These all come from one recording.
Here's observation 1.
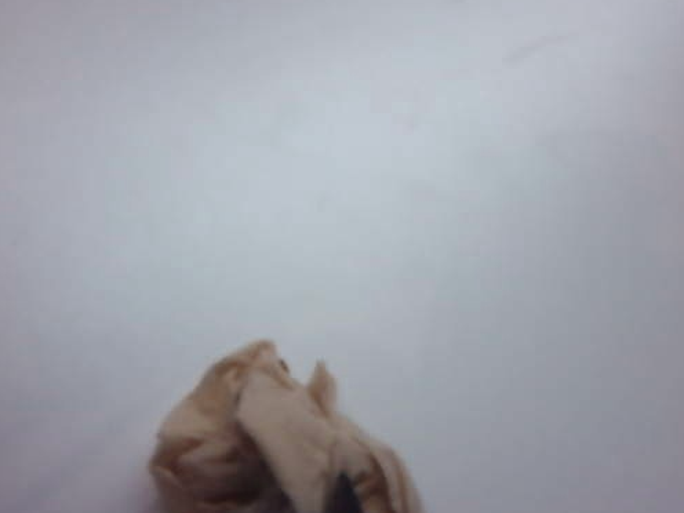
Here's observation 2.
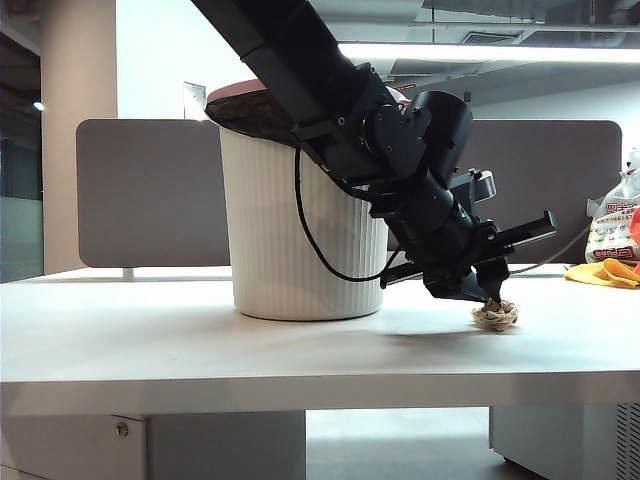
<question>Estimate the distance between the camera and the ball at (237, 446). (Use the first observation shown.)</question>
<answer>By my estimate, the ball at (237, 446) is 10.9 cm from the camera.</answer>
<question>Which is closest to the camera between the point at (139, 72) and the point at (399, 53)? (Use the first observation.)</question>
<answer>Comparing how far the point at (139, 72) and the point at (399, 53) are from the camera, the nearer is the point at (139, 72).</answer>
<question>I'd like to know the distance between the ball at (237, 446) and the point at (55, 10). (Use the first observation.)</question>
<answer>The straight-line distance between the ball at (237, 446) and the point at (55, 10) is 12.4 cm.</answer>
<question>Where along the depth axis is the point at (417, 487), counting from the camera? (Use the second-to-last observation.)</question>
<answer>Measured from the camera, the point at (417, 487) is 13.4 cm away.</answer>
